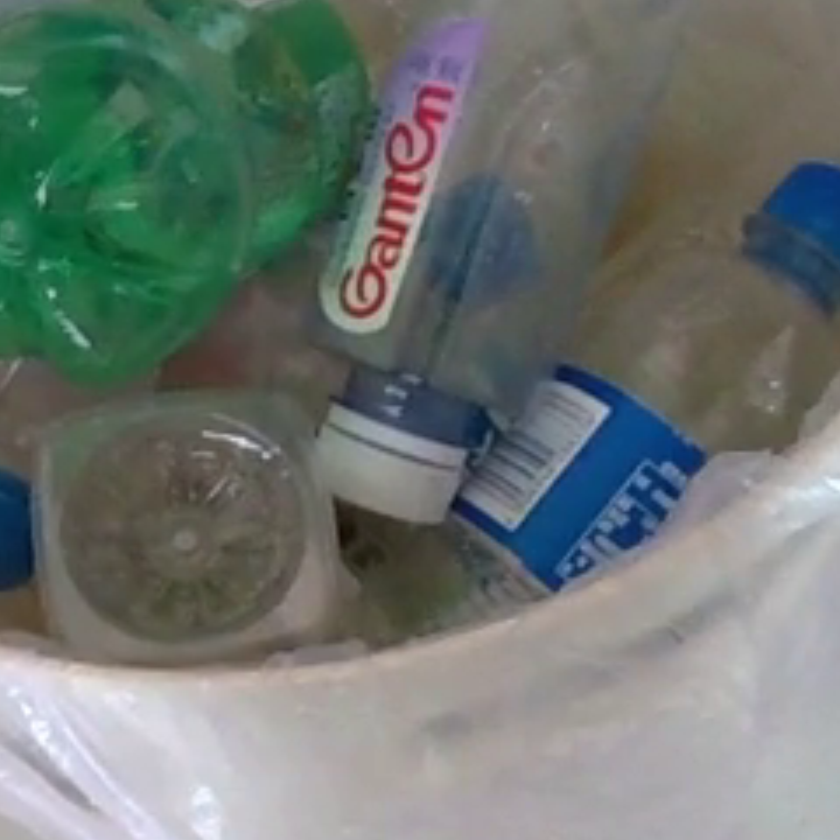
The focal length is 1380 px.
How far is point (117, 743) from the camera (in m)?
0.217
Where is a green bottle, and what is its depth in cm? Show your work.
Location: (110, 155)
Edge pixels: (78, 5), (189, 337)
Size in pixels = √((189 − 78)² + (337 − 5)²) = 350 px
Physical size ≈ 5.7 cm
Depth = focal length × physical size / size in pixels = 1380 × 5.7 / 350 = 22.5 cm
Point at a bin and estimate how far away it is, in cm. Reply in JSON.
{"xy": [460, 817], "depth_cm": 23.6}
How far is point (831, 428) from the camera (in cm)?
19.7
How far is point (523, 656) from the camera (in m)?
0.200
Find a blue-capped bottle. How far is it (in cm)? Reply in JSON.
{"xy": [708, 348], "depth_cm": 29.3}
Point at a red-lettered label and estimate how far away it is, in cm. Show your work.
Location: (421, 110)
Edge pixels: (349, 332), (450, 22)
Size in pixels = √((450 − 349)² + (332 − 22)²) = 326 px
Physical size ≈ 6.3 cm
Depth = focal length × physical size / size in pixels = 1380 × 6.3 / 326 = 26.7 cm
